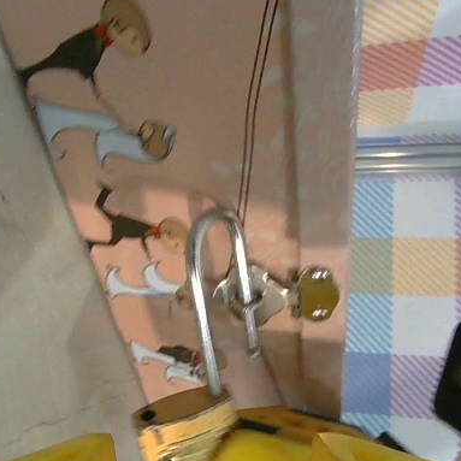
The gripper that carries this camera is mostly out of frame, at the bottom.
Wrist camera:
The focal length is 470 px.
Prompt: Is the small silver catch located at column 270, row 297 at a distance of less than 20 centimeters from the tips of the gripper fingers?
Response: yes

